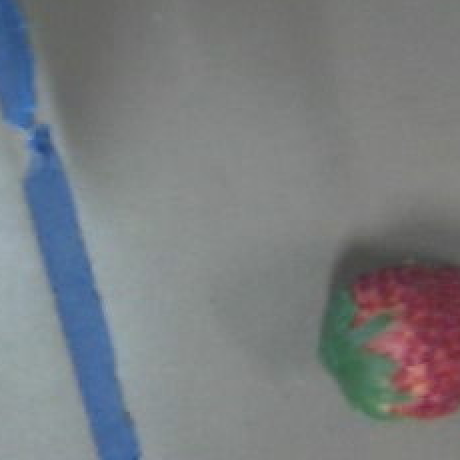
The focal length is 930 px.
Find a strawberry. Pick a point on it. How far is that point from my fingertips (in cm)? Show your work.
Where the fingertips would meet: pixel (219, 429), depth: about 16.0 cm
Strawberry: pixel (407, 333), depth: about 17.8 cm
Ahead = object depth - fingertip depth = 17.8 - 16.0 = 1.8 cm
Right of the fingertips: about 3.7 cm
Down from the fingertips: about -1.2 cm
Total distance = sqrt(ahead^2 + right^2 + down^2) = sqrt(1.8^2 + 3.7^2 + (-1.2)^2) = 4.3 cm
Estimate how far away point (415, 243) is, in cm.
20.0
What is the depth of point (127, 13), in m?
0.185
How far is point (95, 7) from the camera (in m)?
0.184
